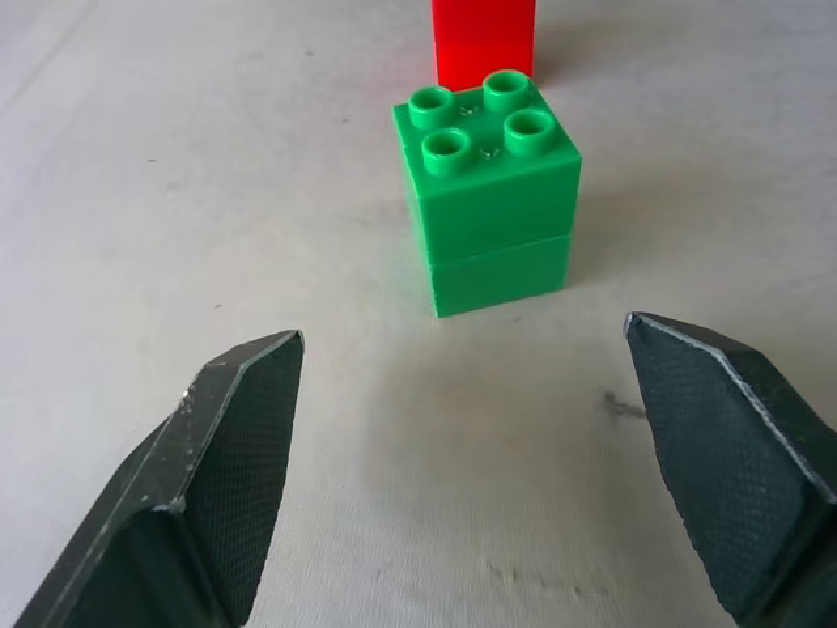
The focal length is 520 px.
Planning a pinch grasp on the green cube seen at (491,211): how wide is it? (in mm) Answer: It measures about 34 mm.
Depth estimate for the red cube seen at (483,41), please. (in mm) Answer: The depth is 157 mm.
